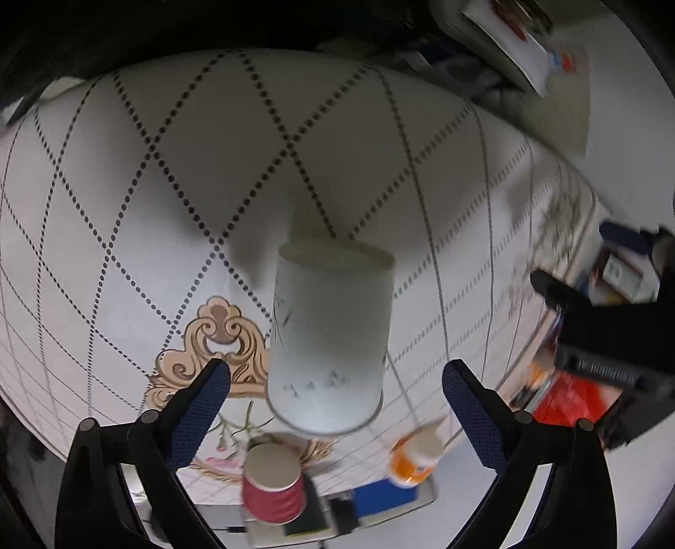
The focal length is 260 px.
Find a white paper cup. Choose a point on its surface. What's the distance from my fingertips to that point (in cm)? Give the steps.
Where the fingertips would meet: at (337, 358), depth ≈ 12.9 cm
White paper cup: at (331, 338), depth ≈ 10.2 cm
Forward = object depth - fingertip depth = 10.2 - 12.9 = -2.7 cm
Right of the fingertips ≈ -0.2 cm
Down from the fingertips ≈ -1.6 cm
Distance = sqrt(forward^2 + right^2 + down^2) = sqrt((-2.7)^2 + (-0.2)^2 + (-1.6)^2) = 3.1 cm
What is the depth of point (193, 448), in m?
0.067
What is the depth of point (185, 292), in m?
0.136
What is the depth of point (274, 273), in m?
0.147
